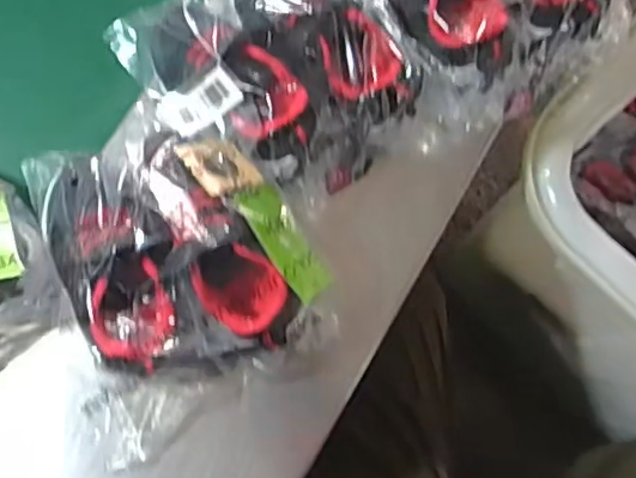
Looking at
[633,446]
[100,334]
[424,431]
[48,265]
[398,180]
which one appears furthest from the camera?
[633,446]

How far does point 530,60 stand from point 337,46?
0.14 metres

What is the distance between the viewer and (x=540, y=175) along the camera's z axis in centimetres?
57.6

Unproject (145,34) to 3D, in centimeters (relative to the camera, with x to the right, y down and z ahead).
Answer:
(-12.8, -15.2, 48.0)

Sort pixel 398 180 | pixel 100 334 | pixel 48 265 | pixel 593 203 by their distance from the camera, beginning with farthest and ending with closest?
1. pixel 593 203
2. pixel 398 180
3. pixel 48 265
4. pixel 100 334

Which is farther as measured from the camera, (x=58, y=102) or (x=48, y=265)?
(x=58, y=102)

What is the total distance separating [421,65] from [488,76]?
4.8cm

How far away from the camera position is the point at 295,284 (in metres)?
0.41

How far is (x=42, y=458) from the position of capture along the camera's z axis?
45.2 cm

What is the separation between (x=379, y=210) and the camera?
0.49 m

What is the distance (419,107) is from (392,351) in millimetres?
260

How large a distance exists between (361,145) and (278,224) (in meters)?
0.09

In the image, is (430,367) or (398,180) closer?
(398,180)

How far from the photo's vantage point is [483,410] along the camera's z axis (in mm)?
1268

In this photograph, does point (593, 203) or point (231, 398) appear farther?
point (593, 203)

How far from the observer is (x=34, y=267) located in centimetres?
43.4

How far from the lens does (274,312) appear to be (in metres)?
0.40

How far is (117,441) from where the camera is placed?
0.46m

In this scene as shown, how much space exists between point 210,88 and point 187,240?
0.11 metres

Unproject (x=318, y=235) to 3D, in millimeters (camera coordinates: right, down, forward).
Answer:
(-1, -3, 487)

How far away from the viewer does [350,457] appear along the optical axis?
23.22 inches

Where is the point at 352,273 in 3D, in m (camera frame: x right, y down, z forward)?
(0.023, 0.023, 0.483)

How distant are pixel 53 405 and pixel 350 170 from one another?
0.26m
